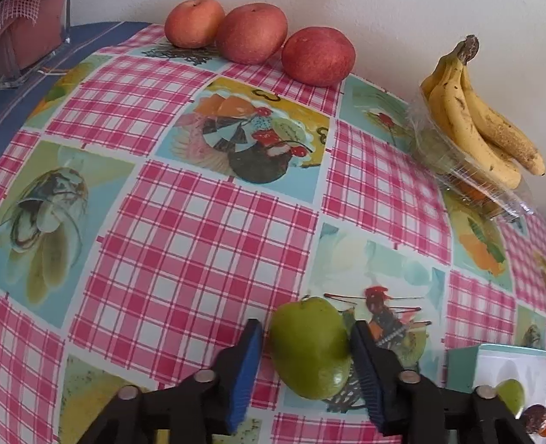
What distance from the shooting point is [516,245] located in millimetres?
235

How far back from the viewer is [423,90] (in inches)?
8.62

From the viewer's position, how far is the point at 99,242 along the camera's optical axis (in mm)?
130

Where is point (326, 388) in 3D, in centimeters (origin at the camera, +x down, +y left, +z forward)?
(7.2, -2.2, 9.7)

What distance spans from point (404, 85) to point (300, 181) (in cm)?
25.5

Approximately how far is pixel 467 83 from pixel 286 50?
18.4cm

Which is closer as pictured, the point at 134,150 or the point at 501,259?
the point at 134,150

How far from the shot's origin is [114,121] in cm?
16.5

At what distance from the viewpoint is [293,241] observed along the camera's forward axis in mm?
157

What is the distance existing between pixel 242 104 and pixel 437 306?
21.8cm

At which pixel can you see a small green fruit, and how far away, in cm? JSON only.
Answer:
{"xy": [310, 349], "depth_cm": 9.9}

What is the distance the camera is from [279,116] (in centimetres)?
20.3

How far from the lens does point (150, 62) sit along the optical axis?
0.674 feet

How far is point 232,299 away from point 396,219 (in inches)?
5.10

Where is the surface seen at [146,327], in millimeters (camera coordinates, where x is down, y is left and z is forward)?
(51, 67, 117)

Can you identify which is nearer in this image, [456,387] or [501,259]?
[456,387]

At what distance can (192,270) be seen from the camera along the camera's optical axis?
0.449 ft
